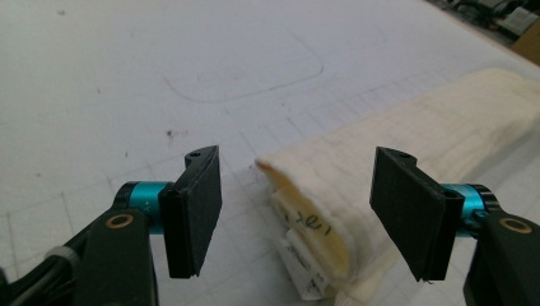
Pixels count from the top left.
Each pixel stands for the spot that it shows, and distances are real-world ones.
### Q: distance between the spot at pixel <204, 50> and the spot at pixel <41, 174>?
It's about 15.0 centimeters.

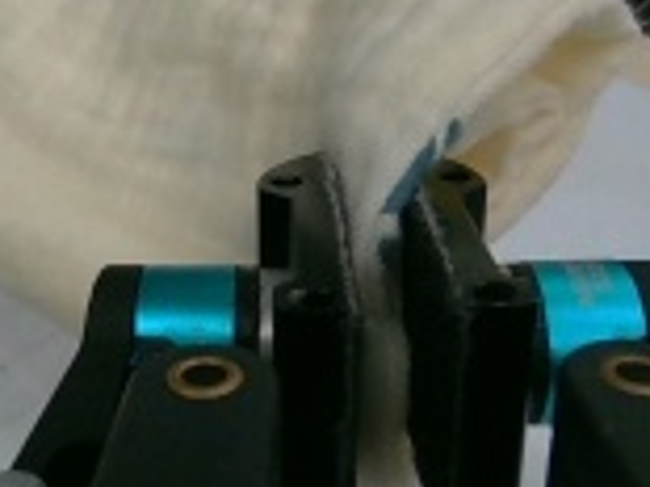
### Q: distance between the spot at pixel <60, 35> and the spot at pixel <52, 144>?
It's about 1.9 centimeters.

